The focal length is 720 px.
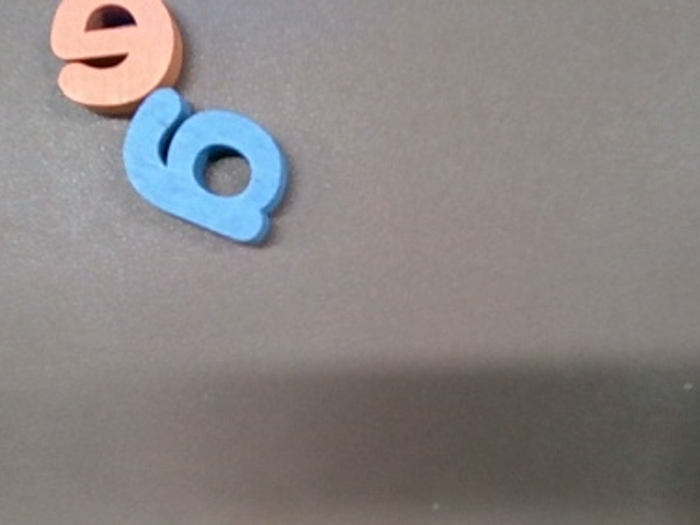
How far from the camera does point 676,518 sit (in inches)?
5.98

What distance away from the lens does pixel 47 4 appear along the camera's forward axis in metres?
0.156

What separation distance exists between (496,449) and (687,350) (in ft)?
0.146

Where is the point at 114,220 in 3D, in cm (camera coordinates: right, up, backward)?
(-5.1, 0.9, -15.5)

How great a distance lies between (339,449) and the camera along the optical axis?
0.153m

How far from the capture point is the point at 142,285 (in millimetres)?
154

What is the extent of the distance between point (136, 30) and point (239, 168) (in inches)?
1.34

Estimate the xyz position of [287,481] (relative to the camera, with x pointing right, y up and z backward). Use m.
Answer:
(-0.014, -0.048, -0.153)

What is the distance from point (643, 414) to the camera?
15.3 centimetres

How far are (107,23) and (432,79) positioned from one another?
69 millimetres

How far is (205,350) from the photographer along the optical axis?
154 mm

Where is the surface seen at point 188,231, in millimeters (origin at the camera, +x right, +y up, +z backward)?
(-35, 6, -155)

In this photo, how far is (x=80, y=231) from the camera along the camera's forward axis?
154 millimetres

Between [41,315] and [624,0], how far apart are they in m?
0.140

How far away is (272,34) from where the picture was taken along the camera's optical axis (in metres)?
0.157

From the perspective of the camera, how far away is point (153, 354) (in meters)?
0.154

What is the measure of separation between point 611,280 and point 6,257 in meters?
0.130

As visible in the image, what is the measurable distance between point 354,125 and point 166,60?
0.041 m
